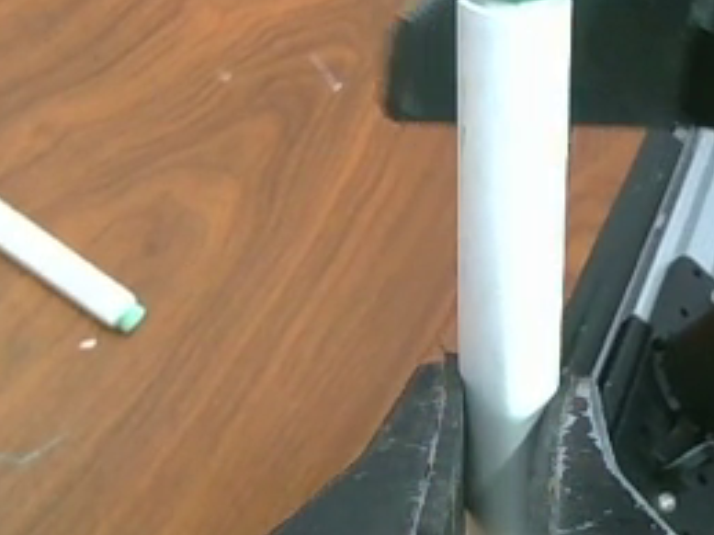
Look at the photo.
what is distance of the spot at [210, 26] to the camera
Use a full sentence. Measured from the camera, the spot at [210, 26] is 54 centimeters away.
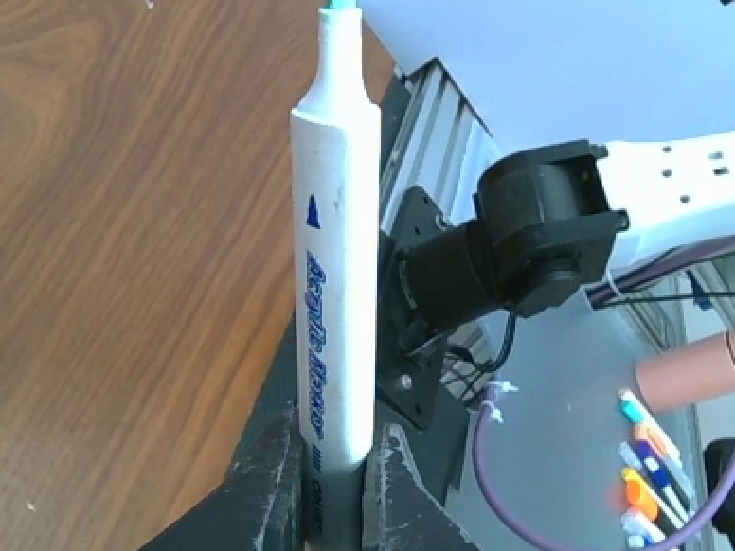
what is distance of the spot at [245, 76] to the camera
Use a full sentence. Measured from the camera, the spot at [245, 76] is 48 centimeters away.
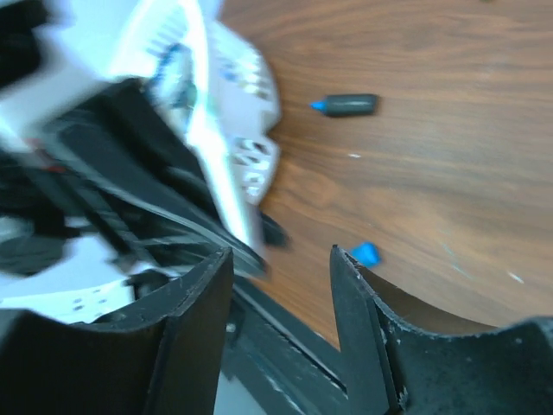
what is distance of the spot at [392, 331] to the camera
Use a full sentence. Measured from the camera, the spot at [392, 331] is 7 centimeters away.
